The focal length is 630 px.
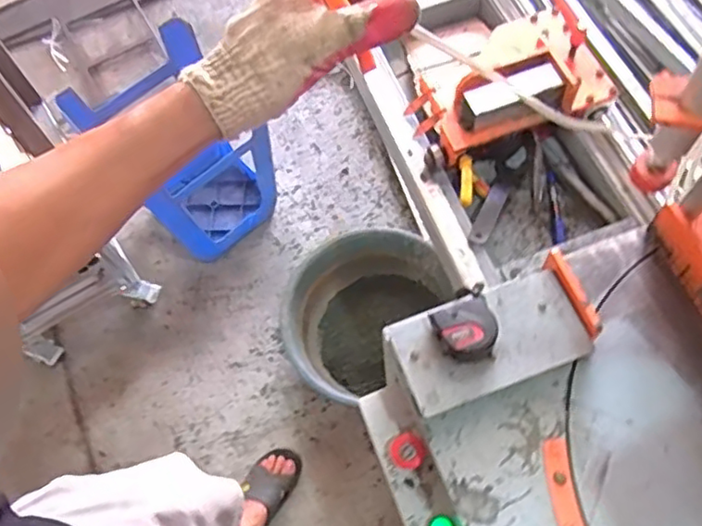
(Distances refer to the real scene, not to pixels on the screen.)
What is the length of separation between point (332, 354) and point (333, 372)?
0.042 meters

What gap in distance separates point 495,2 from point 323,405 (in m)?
0.870

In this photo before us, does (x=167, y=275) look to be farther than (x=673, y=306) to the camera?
Yes

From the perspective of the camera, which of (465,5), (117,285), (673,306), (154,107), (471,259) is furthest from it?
(117,285)

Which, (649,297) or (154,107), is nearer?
(154,107)

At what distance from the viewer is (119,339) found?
149.8cm

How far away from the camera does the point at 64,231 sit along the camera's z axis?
35.9cm

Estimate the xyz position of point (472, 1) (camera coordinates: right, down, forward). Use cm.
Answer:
(20.1, -43.3, 104.3)

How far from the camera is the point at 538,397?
0.692 meters

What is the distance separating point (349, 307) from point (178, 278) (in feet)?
1.457

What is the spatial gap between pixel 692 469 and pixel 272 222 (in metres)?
1.160

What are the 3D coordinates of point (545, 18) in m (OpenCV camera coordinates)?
(0.283, -0.356, 0.920)

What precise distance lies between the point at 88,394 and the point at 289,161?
30.09 inches

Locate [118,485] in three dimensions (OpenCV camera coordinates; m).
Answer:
(-0.249, 0.238, 0.673)

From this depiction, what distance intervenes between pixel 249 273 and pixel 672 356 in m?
1.059

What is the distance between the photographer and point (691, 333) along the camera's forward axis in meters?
0.707

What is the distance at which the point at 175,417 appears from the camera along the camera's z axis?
4.601 feet

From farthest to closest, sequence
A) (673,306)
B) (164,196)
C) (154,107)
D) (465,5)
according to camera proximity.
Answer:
(164,196) → (465,5) → (673,306) → (154,107)

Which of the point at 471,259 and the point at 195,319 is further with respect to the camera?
the point at 195,319

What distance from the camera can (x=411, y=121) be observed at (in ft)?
3.098

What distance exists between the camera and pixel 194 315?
5.017 feet

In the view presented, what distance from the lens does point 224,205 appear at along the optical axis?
1615 millimetres

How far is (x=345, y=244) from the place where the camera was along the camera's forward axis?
1.401 metres
